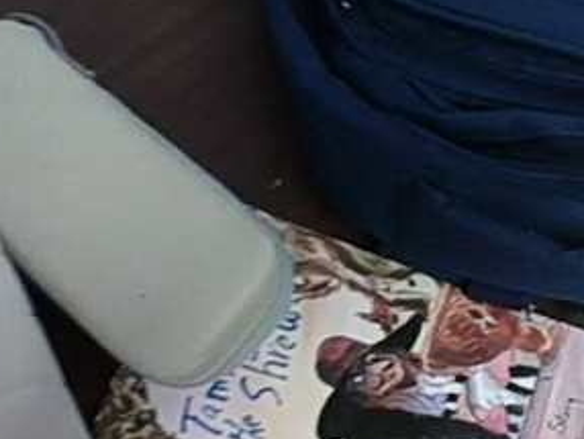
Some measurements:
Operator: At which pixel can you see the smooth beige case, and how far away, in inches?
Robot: (96, 203), 9.7 inches
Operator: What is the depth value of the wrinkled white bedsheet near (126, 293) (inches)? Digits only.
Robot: no wrinkled white bedsheet in this image
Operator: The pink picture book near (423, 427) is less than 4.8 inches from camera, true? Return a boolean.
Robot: false
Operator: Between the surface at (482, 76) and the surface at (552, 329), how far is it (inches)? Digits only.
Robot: 4.4
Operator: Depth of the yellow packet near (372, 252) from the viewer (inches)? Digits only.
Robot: no yellow packet in this image
